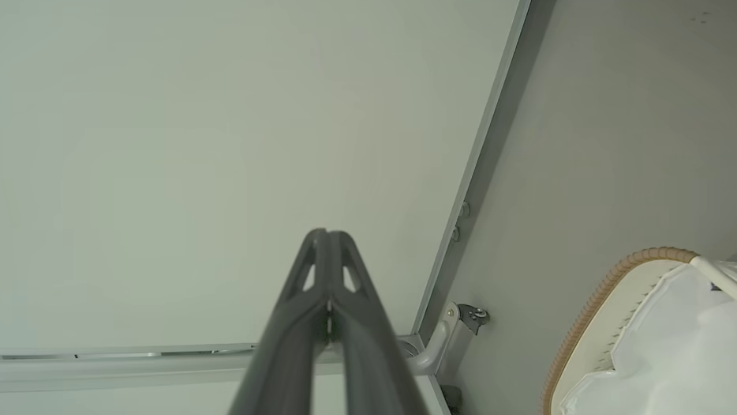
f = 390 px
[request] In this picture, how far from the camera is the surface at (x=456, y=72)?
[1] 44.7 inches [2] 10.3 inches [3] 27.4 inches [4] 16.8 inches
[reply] 3
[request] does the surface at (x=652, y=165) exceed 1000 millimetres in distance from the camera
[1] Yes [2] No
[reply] 2
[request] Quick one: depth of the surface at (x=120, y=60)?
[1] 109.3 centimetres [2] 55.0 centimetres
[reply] 2
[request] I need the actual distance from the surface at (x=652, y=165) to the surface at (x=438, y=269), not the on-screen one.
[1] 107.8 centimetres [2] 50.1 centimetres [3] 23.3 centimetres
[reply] 2
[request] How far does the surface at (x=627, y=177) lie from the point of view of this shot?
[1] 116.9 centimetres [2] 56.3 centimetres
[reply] 2
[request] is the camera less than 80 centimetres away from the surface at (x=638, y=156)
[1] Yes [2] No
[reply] 1
